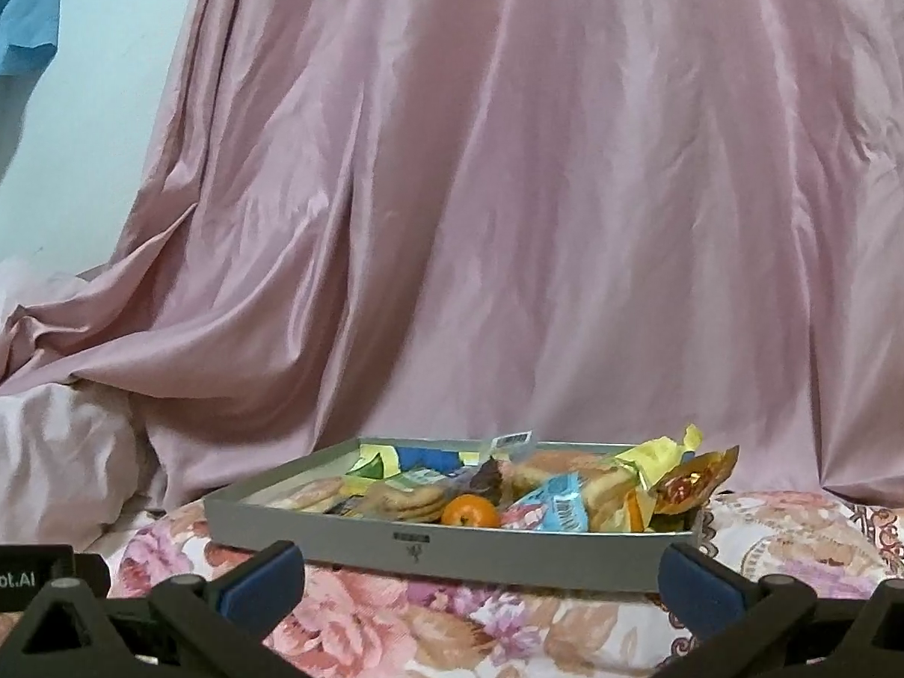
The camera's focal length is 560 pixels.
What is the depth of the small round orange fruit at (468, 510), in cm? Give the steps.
Real span ≈ 3.2 cm
Opposite edges: (443, 510), (498, 511)
Apparent span = √((498 - 443)² + (511 - 510)²) = 55 px
Distance from the camera = focal length × real span / apparent span = 560 × 3.2 / 55 = 32.6 cm
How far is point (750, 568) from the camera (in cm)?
30.1
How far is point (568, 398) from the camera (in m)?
0.612
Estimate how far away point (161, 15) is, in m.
0.771
